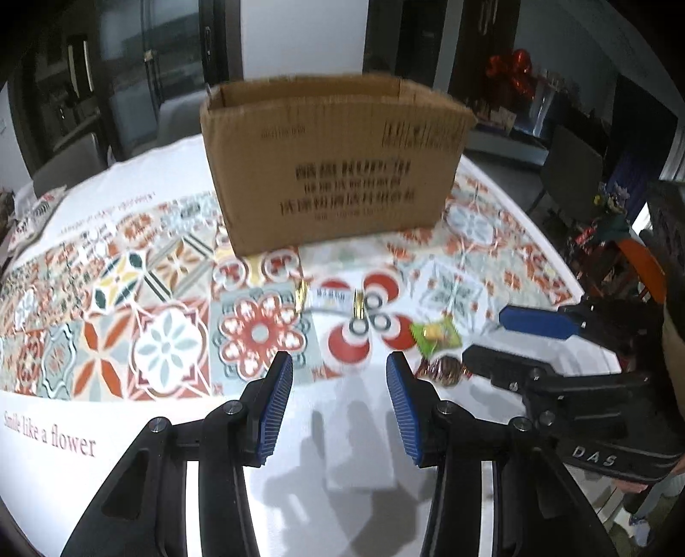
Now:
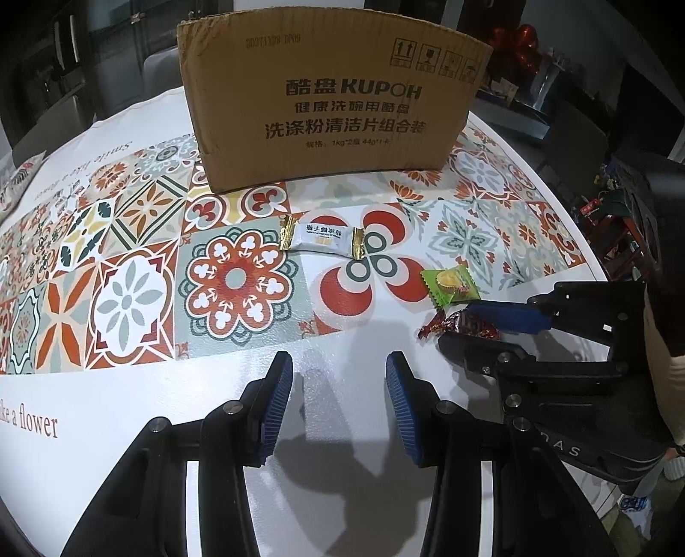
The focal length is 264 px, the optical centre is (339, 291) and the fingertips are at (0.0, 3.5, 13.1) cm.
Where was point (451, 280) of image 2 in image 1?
[434, 332]
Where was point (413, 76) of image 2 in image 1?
[402, 153]
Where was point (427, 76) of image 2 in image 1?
[415, 150]
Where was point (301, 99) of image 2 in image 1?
[308, 182]
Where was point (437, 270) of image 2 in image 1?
[424, 323]
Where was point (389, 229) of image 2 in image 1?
[385, 289]
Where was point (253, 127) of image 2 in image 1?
[269, 205]
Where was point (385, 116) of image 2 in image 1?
[380, 189]
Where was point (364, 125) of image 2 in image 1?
[363, 199]
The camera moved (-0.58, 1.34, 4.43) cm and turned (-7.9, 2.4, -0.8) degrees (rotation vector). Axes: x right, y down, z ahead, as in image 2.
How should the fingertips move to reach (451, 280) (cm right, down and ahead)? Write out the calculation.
Same point in image 1: (434, 332)
Lens distortion: small
With the camera's turn undone = (434, 332) rotated by (7.9, -2.4, 0.8) degrees = (420, 296)
Shift in x = 420 - 451 = -31 px
Pixels from centre = 420 - 339 = 81 px
Depth = (focal length * move right - pixels from centre * move ahead) / shift = (264 * (-0.58) - 81 * 4.43) / (-31) = (-153.12 - 358.83) / (-31) = -511.95 / (-31) = 16.5 cm
Right of the camera: about 7.5 cm
Down from the camera: about -0.7 cm
Offset = (right, down, depth) - fingertips = (7.5, -0.7, 16.5) - (0.0, 3.5, 13.1) = (7.5, -4.2, 3.4) cm
Is that point where the fingertips would close? no
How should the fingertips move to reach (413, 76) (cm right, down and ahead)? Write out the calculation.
Same point in image 1: (402, 153)
Lens distortion: too large to triangulate
Depth: about 14.2 cm
Right of the camera: about 5.5 cm
Down from the camera: about -16.0 cm
Offset = (right, down, depth) - fingertips = (5.5, -16.0, 14.2) - (0.0, 3.5, 13.1) = (5.5, -19.5, 1.1) cm
Is that point where the fingertips would close? no
